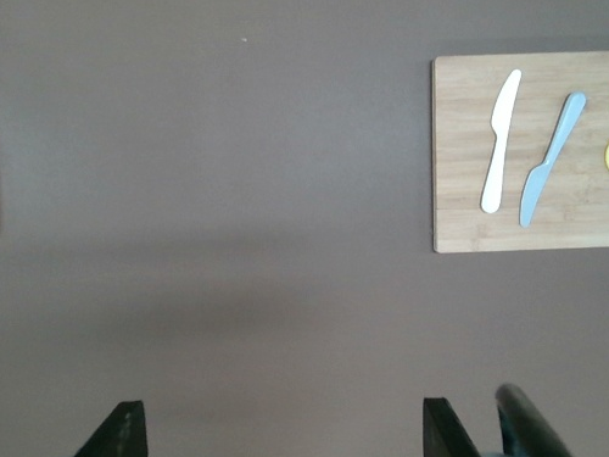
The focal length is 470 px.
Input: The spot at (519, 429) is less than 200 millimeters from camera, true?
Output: Yes.
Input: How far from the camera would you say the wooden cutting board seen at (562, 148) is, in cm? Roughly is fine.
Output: ~57 centimeters.
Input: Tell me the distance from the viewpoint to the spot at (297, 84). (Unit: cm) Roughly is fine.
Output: ~58 centimeters.
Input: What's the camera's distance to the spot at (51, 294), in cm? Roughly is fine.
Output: ~61 centimeters.
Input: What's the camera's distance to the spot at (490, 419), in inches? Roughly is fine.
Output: ~25 inches.
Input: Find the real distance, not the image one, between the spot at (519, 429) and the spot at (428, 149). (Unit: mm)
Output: ~489 millimeters.
